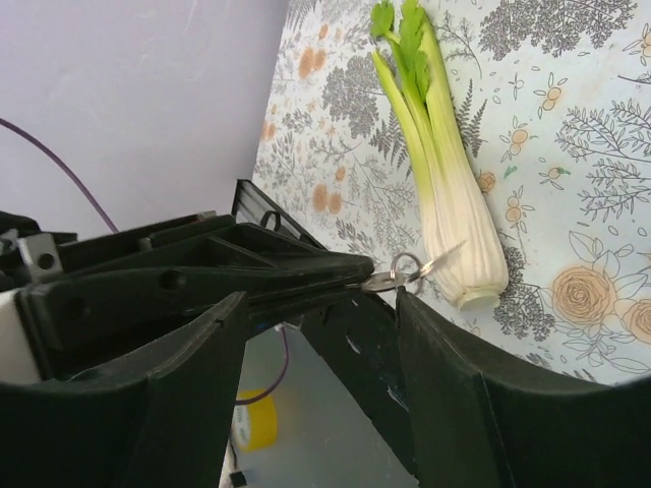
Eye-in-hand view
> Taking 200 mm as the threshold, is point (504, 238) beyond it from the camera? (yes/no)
Yes
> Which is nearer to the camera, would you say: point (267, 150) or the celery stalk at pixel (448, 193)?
The celery stalk at pixel (448, 193)
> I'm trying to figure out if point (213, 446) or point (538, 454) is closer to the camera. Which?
Point (538, 454)
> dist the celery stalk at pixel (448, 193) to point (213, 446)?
273 mm
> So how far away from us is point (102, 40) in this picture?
614 mm
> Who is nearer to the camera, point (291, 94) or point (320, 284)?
Point (320, 284)
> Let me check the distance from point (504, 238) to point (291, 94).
455 mm
